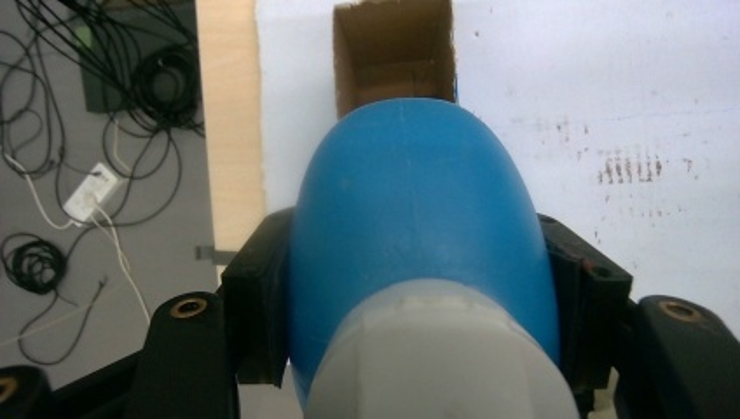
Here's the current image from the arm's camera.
- Who's closer to the camera, the bottle near x=419, y=236 or the box near x=395, y=54?
1) the box
2) the bottle
- 2
- Given pixel x=543, y=182 and pixel x=91, y=95, return the one farther from the camera.
1) pixel x=91, y=95
2) pixel x=543, y=182
- 1
- Compare the depth of pixel x=34, y=213 and pixel x=349, y=212; which is closer to the camera?
1) pixel x=349, y=212
2) pixel x=34, y=213
- 1
- Work out how far pixel x=297, y=138 is from the camera's viewpoint.
1) 24.3 centimetres
2) 49.0 centimetres
- 2
- Is pixel x=65, y=105 or is pixel x=456, y=88 the farther one from the camera?
1) pixel x=65, y=105
2) pixel x=456, y=88
- 1
